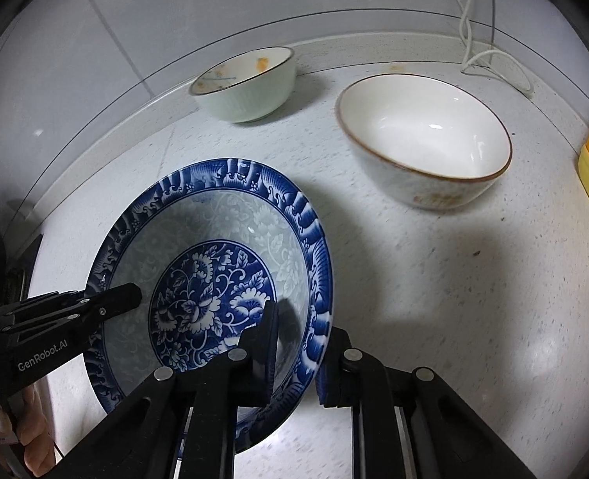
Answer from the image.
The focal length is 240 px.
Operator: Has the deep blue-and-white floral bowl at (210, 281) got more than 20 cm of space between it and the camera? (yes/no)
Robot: No
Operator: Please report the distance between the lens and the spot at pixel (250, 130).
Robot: I'd say 26 cm.
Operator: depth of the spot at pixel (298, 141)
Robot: That's 23 cm.
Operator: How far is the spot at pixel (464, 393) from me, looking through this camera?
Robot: Around 10 cm.
